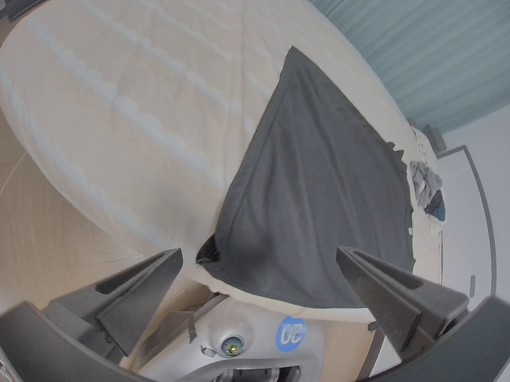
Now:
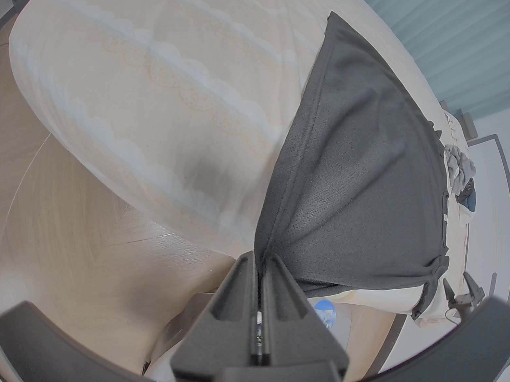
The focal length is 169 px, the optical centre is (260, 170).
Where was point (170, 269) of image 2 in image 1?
hidden
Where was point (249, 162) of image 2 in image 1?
[192, 202]
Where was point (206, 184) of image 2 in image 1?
[158, 220]
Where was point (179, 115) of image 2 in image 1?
[137, 165]
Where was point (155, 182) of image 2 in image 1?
[120, 217]
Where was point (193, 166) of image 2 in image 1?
[148, 206]
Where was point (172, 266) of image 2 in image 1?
hidden
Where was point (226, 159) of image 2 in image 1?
[173, 200]
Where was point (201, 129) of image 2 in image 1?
[154, 176]
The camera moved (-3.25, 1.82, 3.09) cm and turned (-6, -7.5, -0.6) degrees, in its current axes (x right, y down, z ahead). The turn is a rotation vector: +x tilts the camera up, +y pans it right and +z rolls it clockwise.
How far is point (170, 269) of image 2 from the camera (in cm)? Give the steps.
Same point in image 1: hidden, so can't triangulate
Estimated depth ≈ 42.1 cm
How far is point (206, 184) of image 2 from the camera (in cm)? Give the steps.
Same point in image 1: (158, 220)
Lens distortion: too large to triangulate
Estimated depth ≈ 10.8 cm
